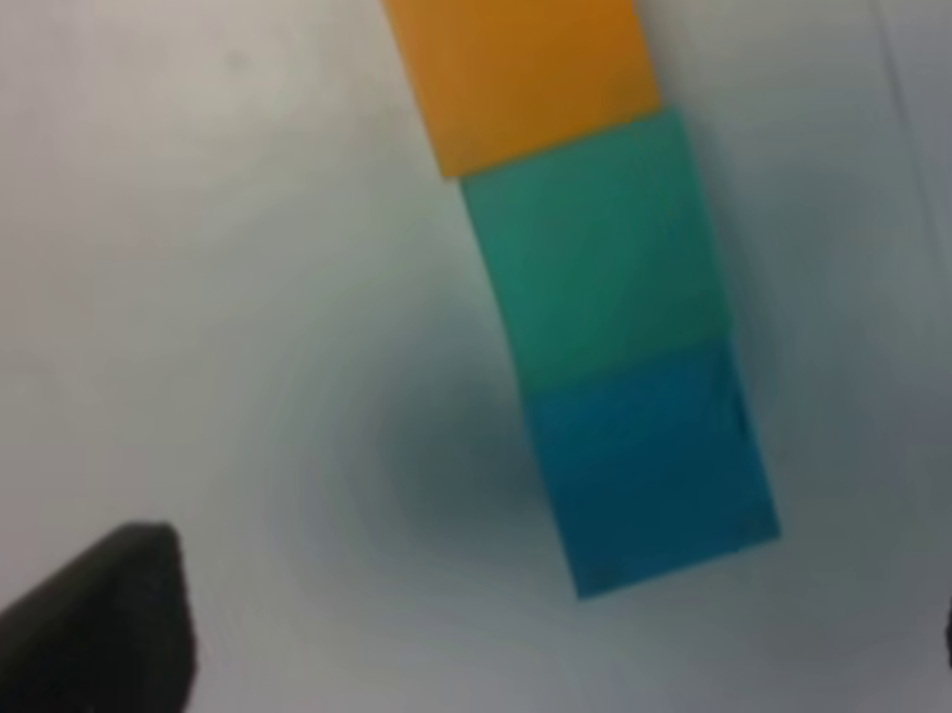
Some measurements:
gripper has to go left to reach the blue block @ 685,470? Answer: Nope.
